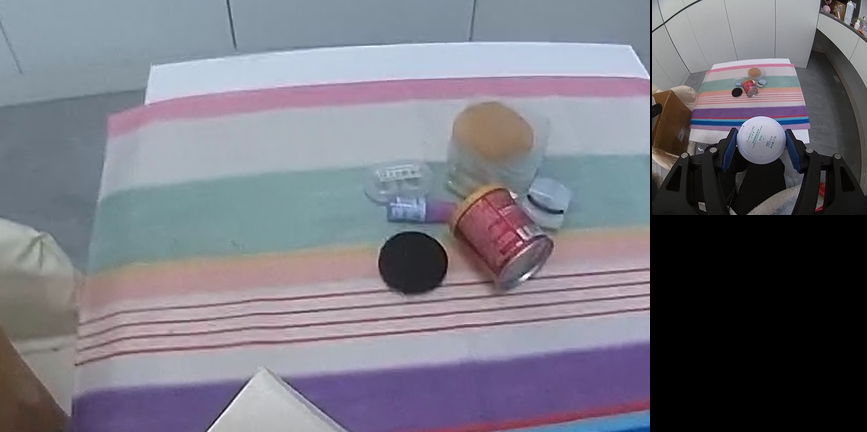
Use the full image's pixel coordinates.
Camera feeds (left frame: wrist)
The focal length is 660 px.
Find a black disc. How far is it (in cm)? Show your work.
Location: (414, 265)
Opposite edges: (378, 262), (448, 262)
Size in the image = 448 − 378 = 70 px
Physical size ≈ 5.5 cm
Distance from the camera = focal length × physical size / size in the image = 660 × 5.5 / 70 = 51.9 cm
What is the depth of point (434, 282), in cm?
49.2
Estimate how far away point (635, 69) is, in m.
0.62
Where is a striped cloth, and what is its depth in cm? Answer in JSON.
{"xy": [423, 359], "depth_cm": 46.4}
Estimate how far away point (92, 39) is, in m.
1.21
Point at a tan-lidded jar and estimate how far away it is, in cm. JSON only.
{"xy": [494, 145], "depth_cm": 51.6}
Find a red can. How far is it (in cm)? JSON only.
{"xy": [497, 236], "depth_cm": 45.7}
